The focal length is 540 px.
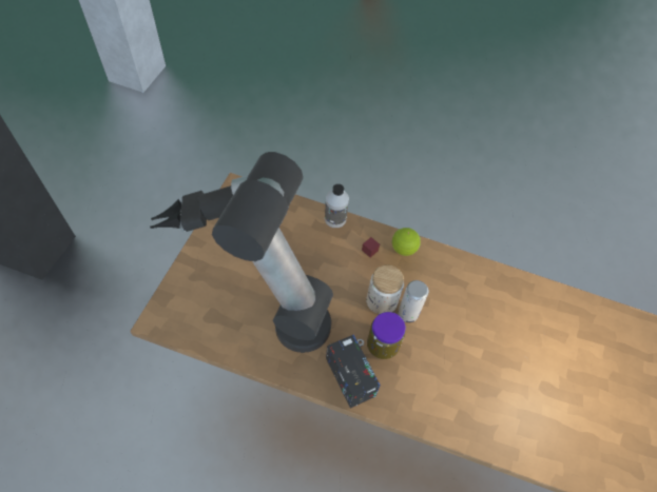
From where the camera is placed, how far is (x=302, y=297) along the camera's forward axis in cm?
117.5

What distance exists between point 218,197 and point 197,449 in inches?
44.70

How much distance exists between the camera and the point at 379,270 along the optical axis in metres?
1.31

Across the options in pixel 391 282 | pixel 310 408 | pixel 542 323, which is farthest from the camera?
pixel 310 408

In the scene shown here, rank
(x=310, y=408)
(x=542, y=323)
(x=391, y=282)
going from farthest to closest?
(x=310, y=408)
(x=542, y=323)
(x=391, y=282)

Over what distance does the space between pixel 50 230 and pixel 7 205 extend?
0.857 feet

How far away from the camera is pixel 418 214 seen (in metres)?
2.52

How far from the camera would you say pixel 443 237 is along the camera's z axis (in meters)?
2.45

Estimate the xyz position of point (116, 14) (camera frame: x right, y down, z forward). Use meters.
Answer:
(-0.924, -1.014, 2.490)

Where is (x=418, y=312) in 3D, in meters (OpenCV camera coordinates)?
(0.222, 0.164, 1.323)

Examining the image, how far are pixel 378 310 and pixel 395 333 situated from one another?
5.17 inches

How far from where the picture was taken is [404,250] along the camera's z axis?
1433 mm

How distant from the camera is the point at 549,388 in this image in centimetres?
128.9

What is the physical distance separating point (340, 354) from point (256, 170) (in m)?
0.45

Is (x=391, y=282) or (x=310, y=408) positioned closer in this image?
(x=391, y=282)

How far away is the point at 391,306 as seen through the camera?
134.0 centimetres

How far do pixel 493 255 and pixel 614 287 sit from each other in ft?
1.81

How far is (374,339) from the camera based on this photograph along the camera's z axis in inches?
49.05

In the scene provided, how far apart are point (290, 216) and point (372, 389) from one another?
22.20 inches

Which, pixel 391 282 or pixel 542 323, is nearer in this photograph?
pixel 391 282

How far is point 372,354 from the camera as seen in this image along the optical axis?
1.31 meters

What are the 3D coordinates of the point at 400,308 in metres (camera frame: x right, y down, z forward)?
(0.181, 0.157, 1.350)
